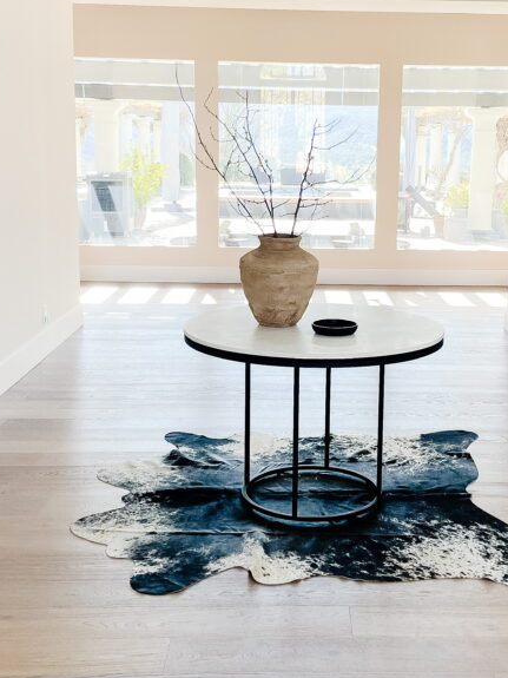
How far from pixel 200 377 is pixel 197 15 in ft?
15.0

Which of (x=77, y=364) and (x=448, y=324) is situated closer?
(x=77, y=364)

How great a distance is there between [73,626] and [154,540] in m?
0.56

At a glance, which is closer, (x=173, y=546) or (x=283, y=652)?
(x=283, y=652)

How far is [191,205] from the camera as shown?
8922mm

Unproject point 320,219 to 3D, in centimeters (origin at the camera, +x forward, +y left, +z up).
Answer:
(896, -68, 122)

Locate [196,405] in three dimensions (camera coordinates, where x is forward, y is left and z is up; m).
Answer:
(4.78, 0.30, -0.35)

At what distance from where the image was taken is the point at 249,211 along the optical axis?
8997 mm

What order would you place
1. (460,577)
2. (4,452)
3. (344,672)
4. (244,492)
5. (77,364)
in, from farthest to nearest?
(77,364), (4,452), (244,492), (460,577), (344,672)

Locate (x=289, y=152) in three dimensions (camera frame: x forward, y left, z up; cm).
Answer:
(887, -36, 189)

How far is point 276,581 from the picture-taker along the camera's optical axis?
9.43 feet

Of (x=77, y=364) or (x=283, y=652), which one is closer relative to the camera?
(x=283, y=652)

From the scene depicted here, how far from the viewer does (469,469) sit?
3.77m

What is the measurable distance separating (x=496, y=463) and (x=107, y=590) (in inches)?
72.9

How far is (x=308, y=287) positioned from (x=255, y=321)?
10.2 inches

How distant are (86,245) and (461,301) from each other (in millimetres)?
3798

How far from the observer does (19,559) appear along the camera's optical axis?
3074mm

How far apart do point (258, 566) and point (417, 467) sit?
1.11 meters

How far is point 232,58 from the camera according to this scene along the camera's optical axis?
8496 mm

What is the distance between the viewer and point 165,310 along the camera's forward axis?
7.36 m

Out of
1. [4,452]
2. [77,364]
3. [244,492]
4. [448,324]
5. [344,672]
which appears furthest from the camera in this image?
[448,324]

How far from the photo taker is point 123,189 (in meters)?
9.00

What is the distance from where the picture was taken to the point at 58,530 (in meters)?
3.29
